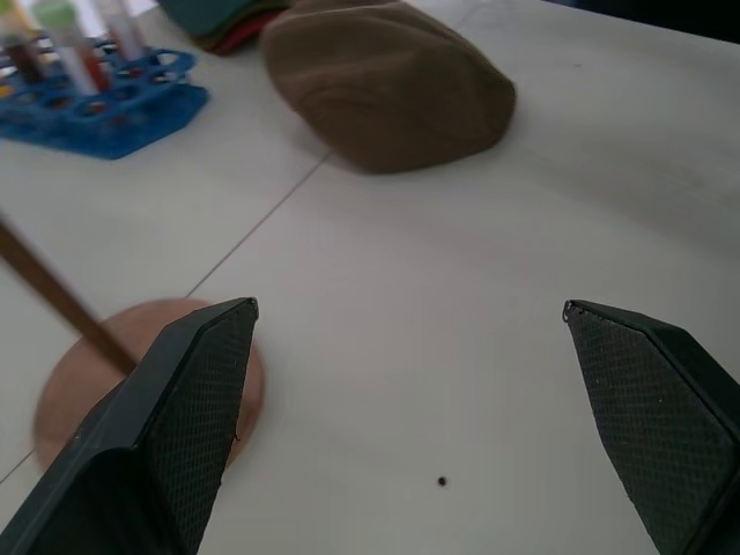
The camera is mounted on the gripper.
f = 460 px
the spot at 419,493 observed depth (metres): 0.252
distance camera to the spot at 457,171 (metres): 0.421
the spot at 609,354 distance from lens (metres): 0.085
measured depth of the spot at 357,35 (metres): 0.393
